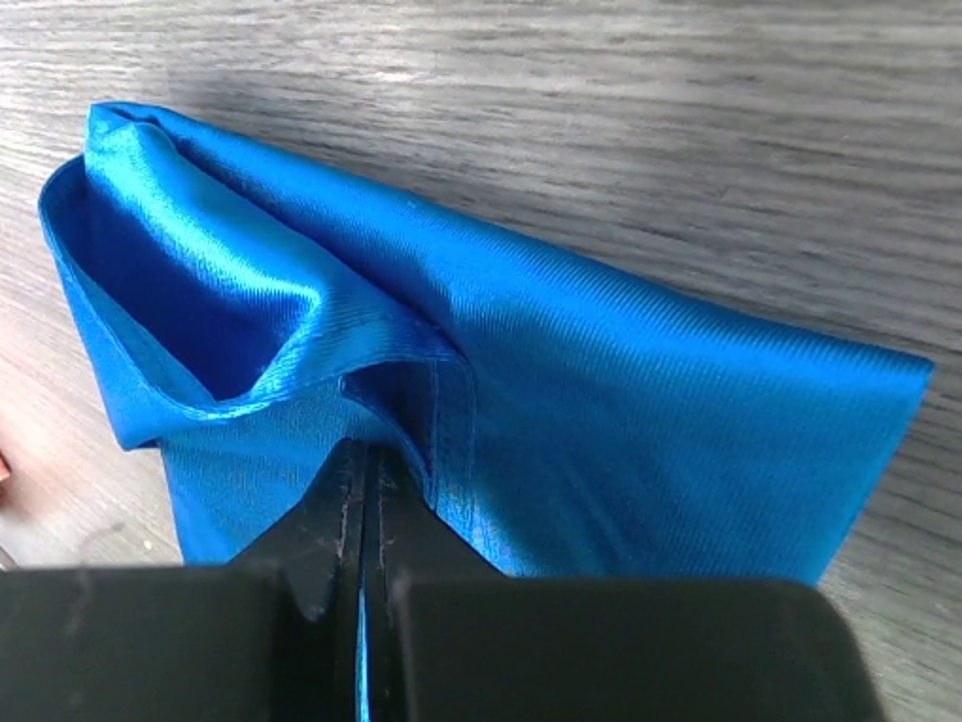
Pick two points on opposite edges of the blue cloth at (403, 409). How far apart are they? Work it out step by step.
True span ≈ 14.1 cm
Opposite edges: (69, 299), (833, 552)
Span in the image = √((833 − 69)² + (552 − 299)²) = 805 px
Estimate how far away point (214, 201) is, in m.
0.132
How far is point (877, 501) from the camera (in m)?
0.090
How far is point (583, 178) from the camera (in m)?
0.098
